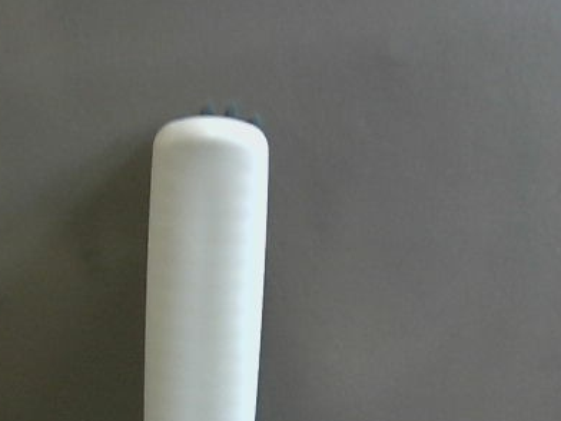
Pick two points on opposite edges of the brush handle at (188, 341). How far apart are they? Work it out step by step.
Physical size ≈ 4.1 cm
Edges: (146, 340), (258, 345)
Size in the image = √((258 − 146)² + (345 − 340)²) = 112 px
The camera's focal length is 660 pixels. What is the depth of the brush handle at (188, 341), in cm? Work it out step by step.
Distance = focal length × physical size ÷ size in the image = 660 × 4.1 ÷ 112 = 24.2 cm
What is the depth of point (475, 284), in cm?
27.7
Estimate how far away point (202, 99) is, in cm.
27.4
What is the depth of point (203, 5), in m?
0.269
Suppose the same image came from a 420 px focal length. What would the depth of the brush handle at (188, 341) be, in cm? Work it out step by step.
Distance = focal length × physical size ÷ size in the image = 420 × 4.1 ÷ 112 = 15.4 cm
